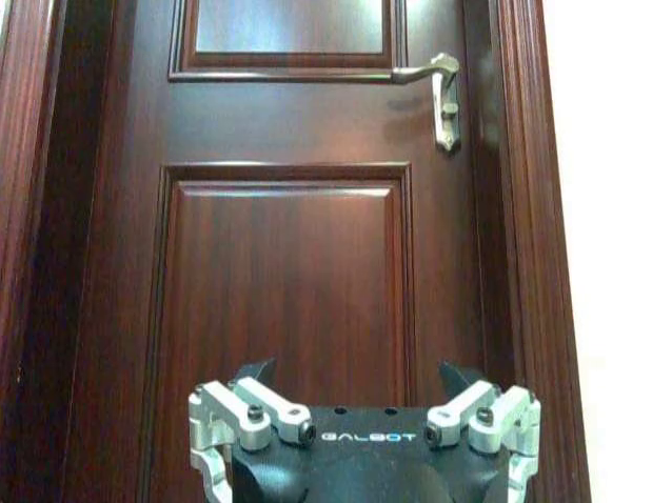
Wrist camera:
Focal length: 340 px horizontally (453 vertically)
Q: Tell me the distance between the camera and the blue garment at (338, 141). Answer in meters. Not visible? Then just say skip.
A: skip
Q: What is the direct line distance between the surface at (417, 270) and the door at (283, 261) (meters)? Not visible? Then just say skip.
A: approximately 0.220 meters
